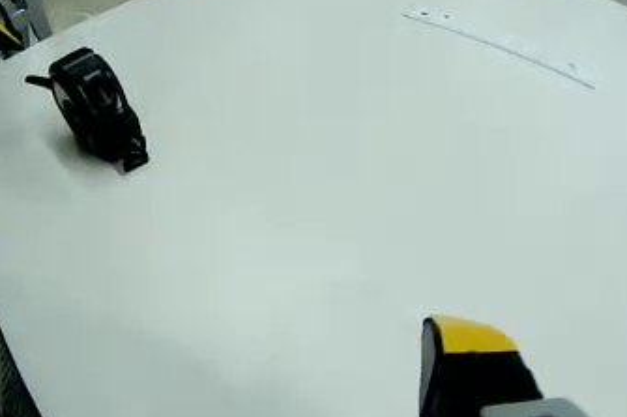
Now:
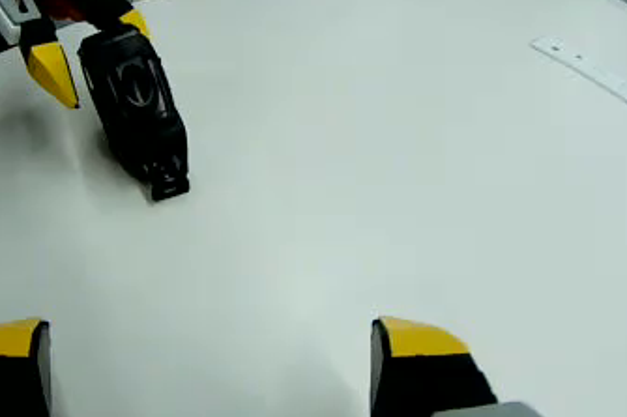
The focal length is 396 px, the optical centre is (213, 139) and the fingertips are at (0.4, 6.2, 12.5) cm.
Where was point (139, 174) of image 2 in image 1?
[107, 157]
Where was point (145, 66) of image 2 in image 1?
[104, 76]
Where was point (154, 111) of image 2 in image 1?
[114, 108]
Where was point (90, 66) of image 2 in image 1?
[62, 81]
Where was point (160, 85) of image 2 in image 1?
[116, 88]
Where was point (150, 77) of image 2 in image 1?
[110, 83]
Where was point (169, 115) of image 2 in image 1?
[124, 109]
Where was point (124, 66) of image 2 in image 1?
[89, 77]
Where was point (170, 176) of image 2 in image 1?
[135, 151]
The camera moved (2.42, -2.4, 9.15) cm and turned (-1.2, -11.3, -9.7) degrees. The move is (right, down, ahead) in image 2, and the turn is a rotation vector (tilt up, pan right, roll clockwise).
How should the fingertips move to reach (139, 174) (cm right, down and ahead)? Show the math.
In image 1: (107, 157)
Lens distortion: small
Without the rotation = (107, 157) rotated by (1.2, 11.3, 9.7) degrees = (186, 137)
Parallax in x = 186 - 139 = 47 px
Pixels from centre = 186 - 213 = -27 px
Depth = (focal length * move right - pixels from centre * move ahead) / parallax = (396 * 2.42 - (-27) * 9.15) / 47 = (958.32 - (-247.05)) / 47 = 1205.37 / 47 = 25.6 cm
Right of the camera = (x - centre x) * depth / focal length = (139 - 213) * 25.6 / 396 = -4.8 cm
Down from the camera = (y - centre y) * depth / focal length = (174 - 139) * 25.6 / 396 = 2.3 cm
Offset = (right, down, depth) - fingertips = (-4.8, 2.3, 25.6) - (0.4, 6.2, 12.5) = (-5.2, -3.9, 13.1) cm
If I closed now, would that point be between the fingertips? no
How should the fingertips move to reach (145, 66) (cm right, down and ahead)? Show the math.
In image 1: (104, 76)
Lens distortion: small
Without the rotation = (104, 76) rotated by (1.2, 11.3, 9.7) degrees = (196, 59)
Parallax in x = 196 - 145 = 51 px
Pixels from centre = 196 - 213 = -17 px
Depth = (focal length * move right - pixels from centre * move ahead) / parallax = (396 * 2.42 - (-17) * 9.15) / 51 = (958.32 - (-155.55)) / 51 = 1113.87 / 51 = 21.8 cm
Right of the camera = (x - centre x) * depth / focal length = (145 - 213) * 21.8 / 396 = -3.7 cm
Down from the camera = (y - centre y) * depth / focal length = (66 - 139) * 21.8 / 396 = -4.0 cm
Offset = (right, down, depth) - fingertips = (-3.7, -4.0, 21.8) - (0.4, 6.2, 12.5) = (-4.1, -10.2, 9.3) cm
If I closed now, would that point be between the fingertips? no
